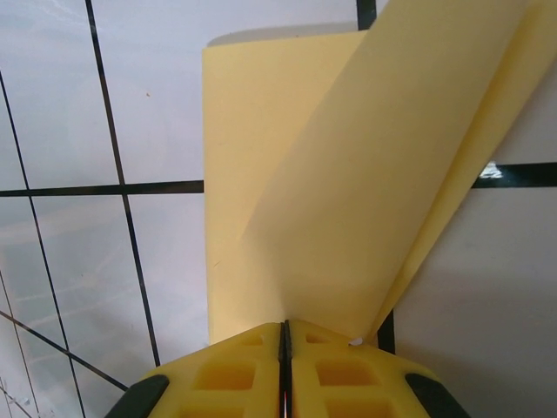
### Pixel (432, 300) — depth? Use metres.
0.070

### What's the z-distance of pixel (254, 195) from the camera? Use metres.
0.093

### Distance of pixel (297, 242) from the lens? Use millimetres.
88

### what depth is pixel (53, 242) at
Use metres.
0.184

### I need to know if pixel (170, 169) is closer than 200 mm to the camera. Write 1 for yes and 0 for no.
1

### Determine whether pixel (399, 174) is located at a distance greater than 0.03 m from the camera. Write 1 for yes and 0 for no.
1

